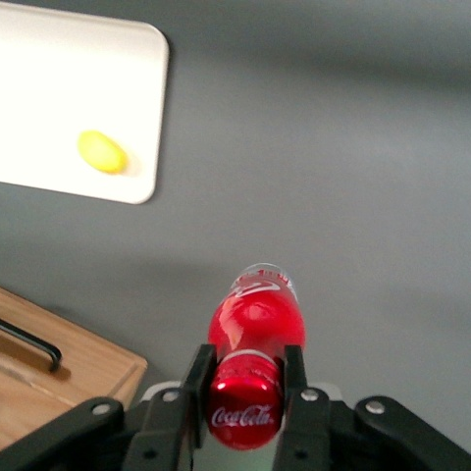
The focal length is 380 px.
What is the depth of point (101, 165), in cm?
56.1
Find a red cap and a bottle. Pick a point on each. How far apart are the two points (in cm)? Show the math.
Red cap: pixel (245, 409), depth ≈ 12.5 cm
Bottle: pixel (256, 321), depth ≈ 17.2 cm
Difference across the image ≈ 1.9 cm
Depth difference = 17.2 - 12.5 = 4.7 cm
Straight-line distance = sqrt(difference across the image^2 + depth difference^2) = sqrt(1.9^2 + 4.7^2) = 5.1 cm
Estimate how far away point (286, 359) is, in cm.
13.4
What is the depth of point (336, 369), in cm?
64.2
